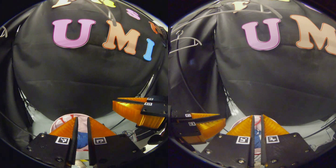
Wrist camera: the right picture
(1) Work out which of the black cloth wall at <284, 86> and the spot at <294, 53> is closer to the camera. Answer in a sentence.
Solution: The spot at <294, 53> is closest.
(2) How far do you reckon the spot at <260, 93> is from the black cloth wall at <284, 86>? Round it. Tell me briefly.
Solution: Straight line: 22cm.
(3) closer to camera: the spot at <280, 36> or the spot at <260, 93>? Tell me briefly.
Solution: Going with the spot at <280, 36>.
